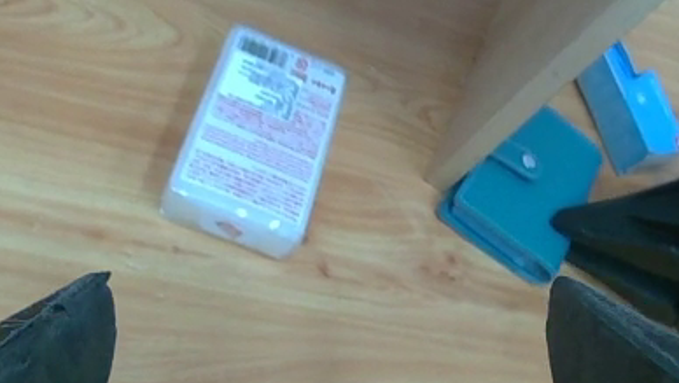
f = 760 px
Question: Tell me if the surface at (41, 380) is beyond 50 mm from the camera.
Answer: yes

Question: Depth of the surface at (60, 271) from the viewer?
Answer: It's about 340 mm away.

Question: Relative to the camera, is the surface at (70, 310) nearer than the surface at (601, 133)?
Answer: yes

Question: Do you think the surface at (88, 104) or the surface at (83, 375) is closer to the camera?
Answer: The surface at (83, 375) sits closer.

Question: Given 300 mm, is the surface at (625, 214) nearer the camera than that?
Answer: no

